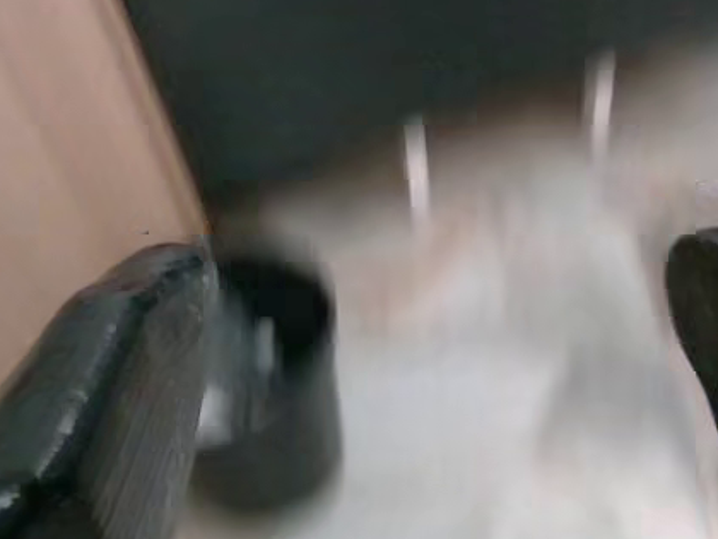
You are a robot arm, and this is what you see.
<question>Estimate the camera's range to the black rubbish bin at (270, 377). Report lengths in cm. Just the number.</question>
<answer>86.9</answer>
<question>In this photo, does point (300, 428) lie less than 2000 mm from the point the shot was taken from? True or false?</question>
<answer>true</answer>
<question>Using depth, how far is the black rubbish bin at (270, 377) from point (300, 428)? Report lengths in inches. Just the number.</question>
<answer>3.1</answer>
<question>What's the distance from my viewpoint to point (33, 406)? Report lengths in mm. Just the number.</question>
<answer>60</answer>
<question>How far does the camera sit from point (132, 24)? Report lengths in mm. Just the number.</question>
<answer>841</answer>
